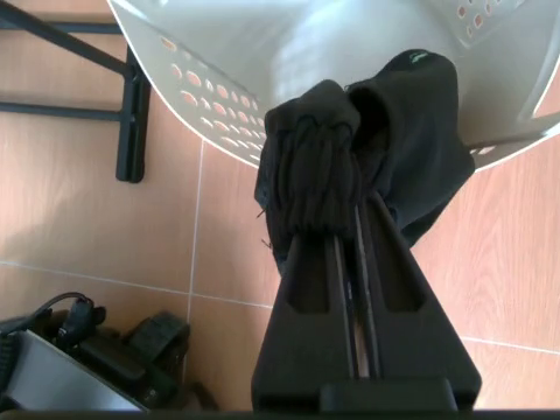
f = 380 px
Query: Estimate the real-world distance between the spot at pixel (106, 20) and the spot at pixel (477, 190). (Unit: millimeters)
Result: 766 mm
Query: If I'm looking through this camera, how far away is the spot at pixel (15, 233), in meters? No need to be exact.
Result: 0.85 m
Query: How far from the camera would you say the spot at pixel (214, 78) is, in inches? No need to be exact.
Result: 19 in
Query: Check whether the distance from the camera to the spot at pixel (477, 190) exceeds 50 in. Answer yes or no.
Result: no
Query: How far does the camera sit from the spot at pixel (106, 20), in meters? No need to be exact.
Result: 0.77 m
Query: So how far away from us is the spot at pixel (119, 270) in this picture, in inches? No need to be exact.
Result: 31 in
